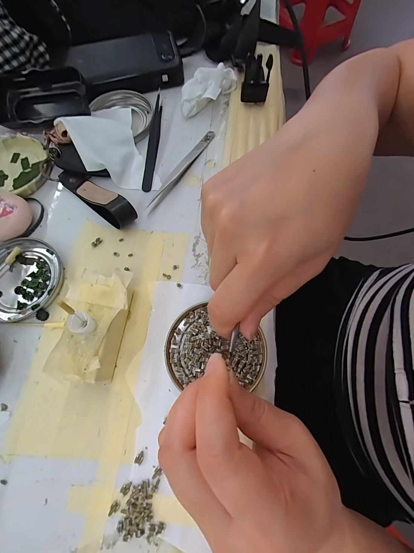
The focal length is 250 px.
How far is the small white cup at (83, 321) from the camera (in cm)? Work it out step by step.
Opposite edges: (66, 323), (96, 323)
Actual size across the view ≈ 2.1 cm
Apparent size = 96 - 66 = 30 px
Depth = focal length * actual size / apparent size = 250 * 2.1 / 30 = 17.5 cm
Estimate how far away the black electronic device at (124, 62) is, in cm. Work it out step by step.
Opposite edges: (65, 65), (177, 46)
Actual size across the view ≈ 13.8 cm
Apparent size = sqrt((177 - 65)^2 + (65 - 46)^2) = 114 px
Depth = focal length * actual size / apparent size = 250 * 13.8 / 114 = 30.3 cm
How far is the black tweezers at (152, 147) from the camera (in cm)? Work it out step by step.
Opposite edges: (159, 91), (145, 192)
Actual size across the view ≈ 11.5 cm
Apparent size = sqrt((159 - 145)^2 + (192 - 91)^2) = 102 px
Depth = focal length * actual size / apparent size = 250 * 11.5 / 102 = 28.2 cm
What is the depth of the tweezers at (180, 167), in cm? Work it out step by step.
Opposite edges: (212, 131), (146, 211)
Actual size across the view ≈ 11.3 cm
Apparent size = sqrt((212 - 146)^2 + (211 - 131)^2) = 104 px
Depth = focal length * actual size / apparent size = 250 * 11.3 / 104 = 27.2 cm
